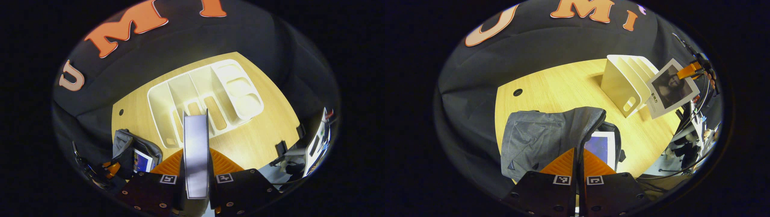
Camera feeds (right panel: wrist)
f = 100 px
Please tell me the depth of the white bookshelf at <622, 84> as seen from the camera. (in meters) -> About 0.320 m.
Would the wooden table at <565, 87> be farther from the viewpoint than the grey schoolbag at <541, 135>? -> yes
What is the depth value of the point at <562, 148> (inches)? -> It's roughly 10.8 in from the lens.
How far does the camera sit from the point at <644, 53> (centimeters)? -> Around 70.4 cm.
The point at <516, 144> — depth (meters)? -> It's roughly 0.248 m from the lens.
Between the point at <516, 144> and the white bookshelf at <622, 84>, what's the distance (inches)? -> Around 17.5 in, point to point.
